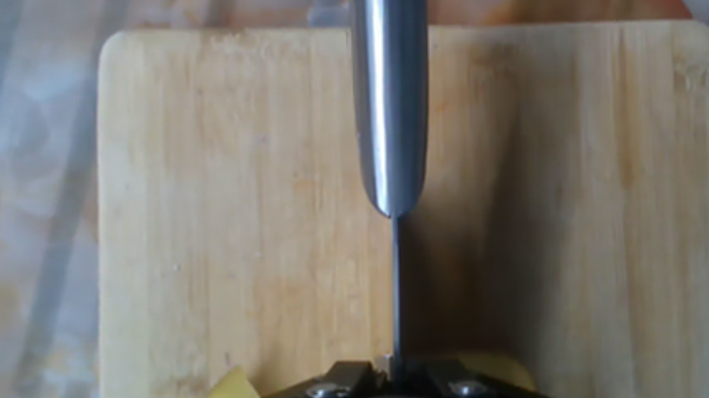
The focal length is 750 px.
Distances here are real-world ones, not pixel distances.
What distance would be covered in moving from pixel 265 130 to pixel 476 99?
0.080 metres

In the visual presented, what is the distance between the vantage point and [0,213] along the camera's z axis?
0.299 meters

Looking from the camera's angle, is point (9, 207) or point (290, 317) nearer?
point (290, 317)

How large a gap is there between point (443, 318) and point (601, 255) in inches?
2.54

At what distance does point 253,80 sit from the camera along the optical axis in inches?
11.02

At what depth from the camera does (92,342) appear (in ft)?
0.980

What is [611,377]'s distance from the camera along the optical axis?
279 millimetres

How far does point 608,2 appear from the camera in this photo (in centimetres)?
29.7

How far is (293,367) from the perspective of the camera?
0.916 feet

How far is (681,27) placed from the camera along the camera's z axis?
27.9 centimetres

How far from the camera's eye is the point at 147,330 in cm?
27.9

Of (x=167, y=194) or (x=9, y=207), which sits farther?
(x=9, y=207)

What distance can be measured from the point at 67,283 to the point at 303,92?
0.382ft

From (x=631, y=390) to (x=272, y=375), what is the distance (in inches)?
5.26

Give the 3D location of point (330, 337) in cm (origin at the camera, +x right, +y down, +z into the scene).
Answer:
(-0.9, 5.0, 27.9)

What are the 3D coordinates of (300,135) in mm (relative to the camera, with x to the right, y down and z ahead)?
(-20, -23, 280)

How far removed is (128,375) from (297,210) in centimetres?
8.3

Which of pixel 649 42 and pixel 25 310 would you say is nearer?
pixel 649 42

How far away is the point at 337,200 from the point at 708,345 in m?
0.150

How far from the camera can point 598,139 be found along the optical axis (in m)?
0.279

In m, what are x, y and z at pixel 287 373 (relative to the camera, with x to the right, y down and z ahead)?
(-0.024, 0.063, 0.279)
